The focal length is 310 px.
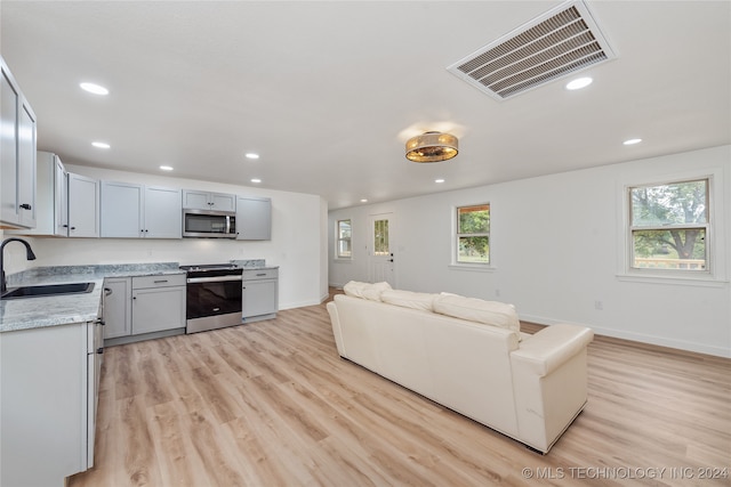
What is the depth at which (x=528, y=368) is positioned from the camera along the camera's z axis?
1771 mm

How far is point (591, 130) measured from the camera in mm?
2895

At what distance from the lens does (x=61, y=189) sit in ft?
10.3

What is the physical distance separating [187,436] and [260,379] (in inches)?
34.1

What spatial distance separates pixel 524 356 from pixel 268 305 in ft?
13.6

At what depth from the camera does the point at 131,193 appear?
4.17 meters

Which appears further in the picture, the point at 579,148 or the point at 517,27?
the point at 579,148

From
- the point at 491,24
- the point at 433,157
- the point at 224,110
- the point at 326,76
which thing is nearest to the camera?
the point at 491,24

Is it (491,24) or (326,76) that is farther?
(326,76)

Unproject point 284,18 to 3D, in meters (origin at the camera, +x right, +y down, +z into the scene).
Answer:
(-0.38, -1.07, 1.46)

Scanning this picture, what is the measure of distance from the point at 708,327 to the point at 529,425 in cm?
338

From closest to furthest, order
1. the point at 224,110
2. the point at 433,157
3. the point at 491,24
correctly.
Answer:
1. the point at 491,24
2. the point at 224,110
3. the point at 433,157

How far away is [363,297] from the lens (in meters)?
2.95

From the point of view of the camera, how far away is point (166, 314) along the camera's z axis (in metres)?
4.12

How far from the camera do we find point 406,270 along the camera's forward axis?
6.97m

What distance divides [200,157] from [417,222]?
14.4 feet

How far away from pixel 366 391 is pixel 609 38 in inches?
112

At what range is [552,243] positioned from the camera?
4.72 metres

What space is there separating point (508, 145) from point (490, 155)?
378 mm

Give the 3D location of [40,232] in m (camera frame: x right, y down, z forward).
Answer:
(-3.03, -0.11, 2.85)

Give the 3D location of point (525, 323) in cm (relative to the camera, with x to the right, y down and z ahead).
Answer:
(257, 128, 491)

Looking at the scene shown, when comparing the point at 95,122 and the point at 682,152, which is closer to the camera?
the point at 95,122

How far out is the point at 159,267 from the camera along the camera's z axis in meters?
4.55
